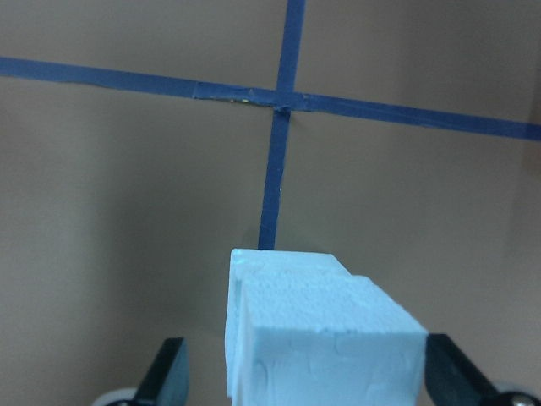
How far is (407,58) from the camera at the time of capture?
227 millimetres

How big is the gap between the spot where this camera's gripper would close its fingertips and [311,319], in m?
0.033

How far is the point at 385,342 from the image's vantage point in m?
0.129

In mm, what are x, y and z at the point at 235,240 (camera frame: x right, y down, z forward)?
(-22, 21, 233)

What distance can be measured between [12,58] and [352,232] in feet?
0.698

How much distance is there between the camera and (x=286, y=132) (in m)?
0.227

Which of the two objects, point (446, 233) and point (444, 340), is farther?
point (446, 233)

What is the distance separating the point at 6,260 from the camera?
8.77 inches

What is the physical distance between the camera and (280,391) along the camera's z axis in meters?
0.126

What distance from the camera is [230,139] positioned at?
0.225 m

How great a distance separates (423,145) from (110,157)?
0.597 ft

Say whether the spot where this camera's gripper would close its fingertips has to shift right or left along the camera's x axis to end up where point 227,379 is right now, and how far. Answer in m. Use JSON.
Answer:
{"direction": "left", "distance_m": 0.040}

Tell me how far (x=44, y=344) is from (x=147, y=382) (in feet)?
0.510

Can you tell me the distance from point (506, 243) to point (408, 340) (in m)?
0.156

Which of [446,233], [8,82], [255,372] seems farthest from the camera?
[446,233]

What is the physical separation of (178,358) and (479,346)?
211mm

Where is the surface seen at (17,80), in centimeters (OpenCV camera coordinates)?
(-13.8, -6.7, 21.1)

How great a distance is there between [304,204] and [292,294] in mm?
86

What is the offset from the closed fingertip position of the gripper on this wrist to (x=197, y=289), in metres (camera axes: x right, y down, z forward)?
(-0.058, -0.007, 0.075)

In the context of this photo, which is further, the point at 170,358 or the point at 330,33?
the point at 330,33

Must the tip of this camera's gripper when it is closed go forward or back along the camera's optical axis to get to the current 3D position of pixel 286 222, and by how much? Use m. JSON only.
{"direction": "forward", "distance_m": 0.074}

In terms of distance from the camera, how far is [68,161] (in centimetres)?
21.9

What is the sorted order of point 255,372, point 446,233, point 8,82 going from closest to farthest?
1. point 255,372
2. point 8,82
3. point 446,233

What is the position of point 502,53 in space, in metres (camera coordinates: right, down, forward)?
(0.136, -0.089, 0.231)

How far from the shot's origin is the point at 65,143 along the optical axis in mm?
217

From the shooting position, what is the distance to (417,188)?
238 millimetres

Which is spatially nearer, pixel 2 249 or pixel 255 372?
pixel 255 372
